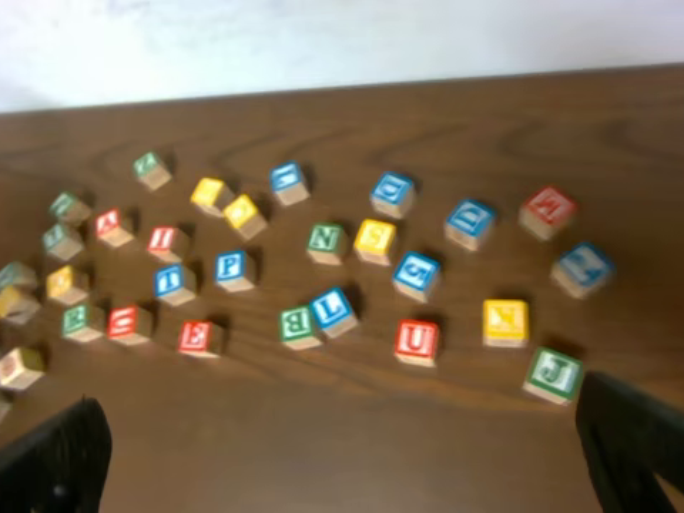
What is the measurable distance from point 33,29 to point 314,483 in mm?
618

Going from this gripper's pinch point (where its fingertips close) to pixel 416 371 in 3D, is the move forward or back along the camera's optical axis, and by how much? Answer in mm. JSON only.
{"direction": "forward", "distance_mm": 301}

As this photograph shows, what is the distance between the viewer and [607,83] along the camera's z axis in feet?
1.521

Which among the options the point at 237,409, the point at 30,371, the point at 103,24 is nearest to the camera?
the point at 237,409

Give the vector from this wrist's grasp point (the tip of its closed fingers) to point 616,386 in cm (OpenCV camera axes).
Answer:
(5.3, -1.1, -1.0)

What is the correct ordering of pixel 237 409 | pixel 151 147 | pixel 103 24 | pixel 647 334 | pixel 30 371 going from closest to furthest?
1. pixel 647 334
2. pixel 237 409
3. pixel 30 371
4. pixel 103 24
5. pixel 151 147

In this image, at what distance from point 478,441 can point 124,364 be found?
1.160 ft

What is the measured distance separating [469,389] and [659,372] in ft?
0.454

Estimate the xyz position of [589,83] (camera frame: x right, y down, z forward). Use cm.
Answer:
(24.9, -17.4, 46.9)

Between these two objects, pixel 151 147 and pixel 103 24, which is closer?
pixel 103 24

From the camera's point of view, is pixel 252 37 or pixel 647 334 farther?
pixel 252 37

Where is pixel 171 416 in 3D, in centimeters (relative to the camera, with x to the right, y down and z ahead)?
(-16.4, 15.4, 43.8)

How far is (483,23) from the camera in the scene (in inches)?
17.64

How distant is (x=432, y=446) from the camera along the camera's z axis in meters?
0.370

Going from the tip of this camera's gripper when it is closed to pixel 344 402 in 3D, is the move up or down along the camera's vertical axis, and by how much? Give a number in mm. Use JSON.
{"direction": "down", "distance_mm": 92}

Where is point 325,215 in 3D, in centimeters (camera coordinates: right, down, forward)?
(-1.7, -4.3, 48.5)

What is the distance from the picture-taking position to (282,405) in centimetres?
41.5

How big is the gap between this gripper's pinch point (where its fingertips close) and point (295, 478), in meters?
0.331

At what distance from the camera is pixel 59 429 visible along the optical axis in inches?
3.08

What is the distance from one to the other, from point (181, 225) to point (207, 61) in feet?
0.671

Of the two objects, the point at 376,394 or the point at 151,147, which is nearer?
the point at 376,394

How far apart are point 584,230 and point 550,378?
14.4 cm

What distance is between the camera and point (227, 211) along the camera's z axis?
48.2 cm

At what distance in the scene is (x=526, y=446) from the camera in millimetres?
353

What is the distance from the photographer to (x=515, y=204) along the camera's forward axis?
17.13 inches

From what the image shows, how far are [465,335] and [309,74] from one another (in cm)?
35.1

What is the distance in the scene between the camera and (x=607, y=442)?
8.6cm
